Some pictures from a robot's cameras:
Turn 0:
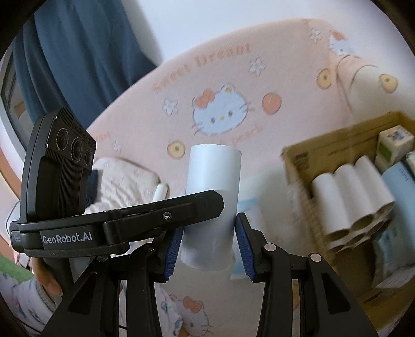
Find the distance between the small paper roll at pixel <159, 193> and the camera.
568 mm
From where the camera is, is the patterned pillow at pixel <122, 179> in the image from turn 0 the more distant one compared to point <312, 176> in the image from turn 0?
yes
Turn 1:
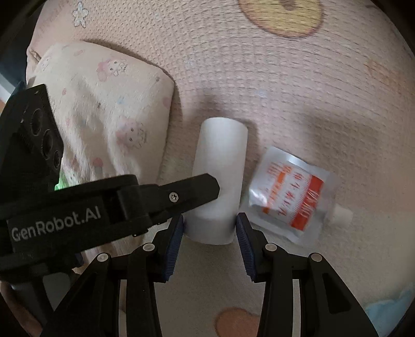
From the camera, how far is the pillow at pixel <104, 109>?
133 mm
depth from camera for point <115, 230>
54 mm
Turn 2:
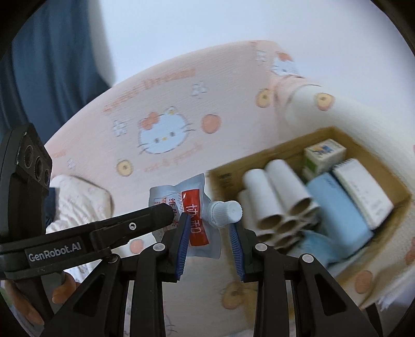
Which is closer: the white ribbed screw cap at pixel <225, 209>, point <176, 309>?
the white ribbed screw cap at pixel <225, 209>
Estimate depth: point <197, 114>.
514 mm
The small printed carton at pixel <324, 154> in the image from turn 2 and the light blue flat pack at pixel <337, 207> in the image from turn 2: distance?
98 mm
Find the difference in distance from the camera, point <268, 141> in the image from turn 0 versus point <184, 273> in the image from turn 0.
158 mm
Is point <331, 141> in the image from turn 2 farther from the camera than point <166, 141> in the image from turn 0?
no
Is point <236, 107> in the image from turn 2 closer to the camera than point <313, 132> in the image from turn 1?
no
